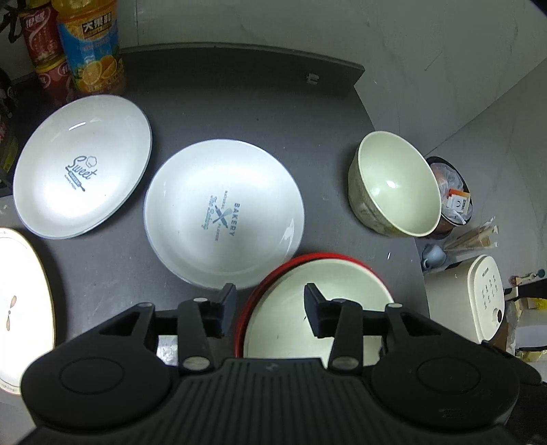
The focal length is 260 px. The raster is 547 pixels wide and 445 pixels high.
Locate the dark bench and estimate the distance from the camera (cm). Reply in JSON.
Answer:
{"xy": [239, 110], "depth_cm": 34.5}

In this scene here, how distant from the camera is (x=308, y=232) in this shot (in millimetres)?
316

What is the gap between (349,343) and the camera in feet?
0.227

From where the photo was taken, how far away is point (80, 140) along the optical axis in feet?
0.835

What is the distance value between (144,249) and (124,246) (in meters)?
0.025

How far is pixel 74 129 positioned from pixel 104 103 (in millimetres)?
56

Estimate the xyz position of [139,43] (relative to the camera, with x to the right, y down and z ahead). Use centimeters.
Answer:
(-20.8, -28.8, 27.7)

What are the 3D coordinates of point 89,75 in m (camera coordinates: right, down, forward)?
(-0.238, -0.198, 0.219)

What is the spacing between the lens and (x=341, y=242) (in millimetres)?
325

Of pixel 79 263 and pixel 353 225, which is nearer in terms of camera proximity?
pixel 79 263

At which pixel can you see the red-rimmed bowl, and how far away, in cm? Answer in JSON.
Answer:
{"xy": [342, 279], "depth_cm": 21.7}

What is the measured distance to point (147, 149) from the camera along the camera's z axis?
254 mm

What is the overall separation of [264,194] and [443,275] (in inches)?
18.89

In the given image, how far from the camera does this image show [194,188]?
281mm

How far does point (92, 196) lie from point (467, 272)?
0.668 meters

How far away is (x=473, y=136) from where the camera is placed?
2.054 feet

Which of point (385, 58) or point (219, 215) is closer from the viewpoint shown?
point (219, 215)

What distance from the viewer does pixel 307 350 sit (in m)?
0.251

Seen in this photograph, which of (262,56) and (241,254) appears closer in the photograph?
(241,254)
